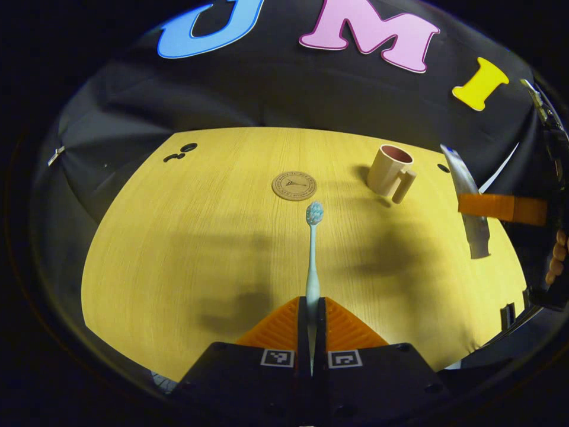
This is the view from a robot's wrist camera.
Who's closer to the camera, the surface at (472,260) or the surface at (266,99)?
the surface at (472,260)

In this image, which is closer: the surface at (387,332) or the surface at (286,102)?
the surface at (387,332)

How far from the surface at (387,332) is the surface at (366,309)? I need it in millimeters.
54 mm

